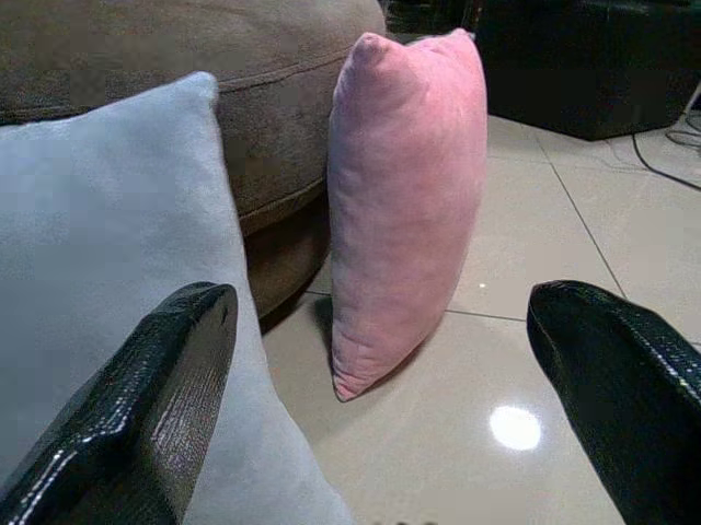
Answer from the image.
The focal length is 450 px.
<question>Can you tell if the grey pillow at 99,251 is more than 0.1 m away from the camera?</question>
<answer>Yes.</answer>
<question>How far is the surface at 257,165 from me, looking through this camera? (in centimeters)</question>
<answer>It's about 40.3 cm away.</answer>
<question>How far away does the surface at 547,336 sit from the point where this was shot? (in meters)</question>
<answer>Around 0.097 m.</answer>
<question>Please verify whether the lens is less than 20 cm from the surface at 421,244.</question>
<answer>No.</answer>
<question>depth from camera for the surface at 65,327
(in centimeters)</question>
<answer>Its depth is about 20.5 cm.</answer>
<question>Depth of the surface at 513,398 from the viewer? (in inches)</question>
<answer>The camera is 22.0 in from the surface at 513,398.</answer>
